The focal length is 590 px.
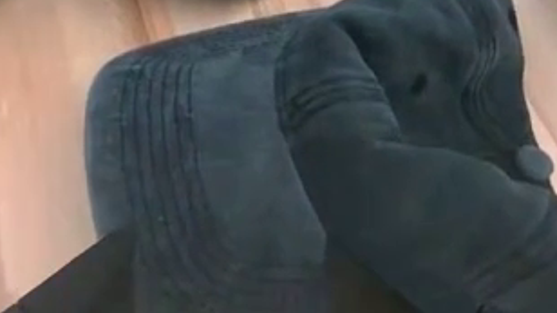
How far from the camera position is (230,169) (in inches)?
8.34

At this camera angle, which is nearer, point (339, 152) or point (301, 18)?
point (339, 152)

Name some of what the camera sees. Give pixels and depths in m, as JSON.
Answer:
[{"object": "dark grey cap", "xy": [386, 169], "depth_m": 0.215}]

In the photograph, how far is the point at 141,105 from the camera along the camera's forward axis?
21.7cm

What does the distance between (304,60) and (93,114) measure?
0.083 metres

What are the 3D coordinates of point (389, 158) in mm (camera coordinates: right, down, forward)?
(38, 1, 215)

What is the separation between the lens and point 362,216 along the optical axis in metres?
0.218

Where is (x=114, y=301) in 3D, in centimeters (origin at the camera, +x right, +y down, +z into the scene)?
(-2.2, 2.0, 7.8)

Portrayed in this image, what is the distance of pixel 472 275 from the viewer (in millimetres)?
215

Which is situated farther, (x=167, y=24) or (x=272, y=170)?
(x=167, y=24)

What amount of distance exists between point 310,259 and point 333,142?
43mm

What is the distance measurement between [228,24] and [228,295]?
13.5 cm

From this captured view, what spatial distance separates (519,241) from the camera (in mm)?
213

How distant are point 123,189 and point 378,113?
9.5 centimetres

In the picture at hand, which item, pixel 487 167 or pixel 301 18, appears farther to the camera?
pixel 301 18

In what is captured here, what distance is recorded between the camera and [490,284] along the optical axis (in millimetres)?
214

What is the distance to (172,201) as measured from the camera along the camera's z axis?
204 millimetres

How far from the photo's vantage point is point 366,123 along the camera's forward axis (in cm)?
21.5
